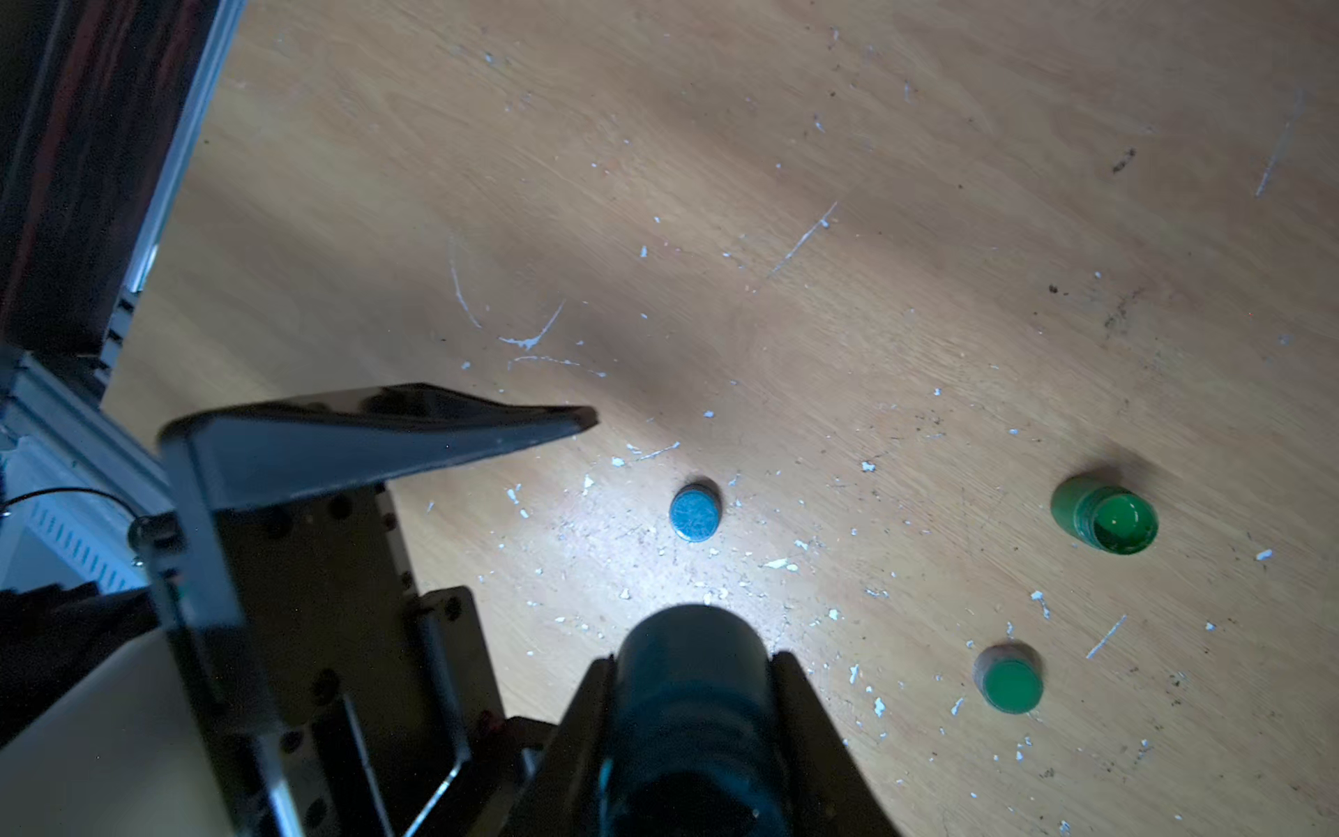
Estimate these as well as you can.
Operator: In the real world, how wide is the blue lid at pixel (694, 513), in centimetres?
Robot: 3.3 centimetres
Operator: Next: the open green jar at pixel (1104, 517) or the dark blue paint jar at pixel (692, 696), which is closer to the camera?
Robot: the dark blue paint jar
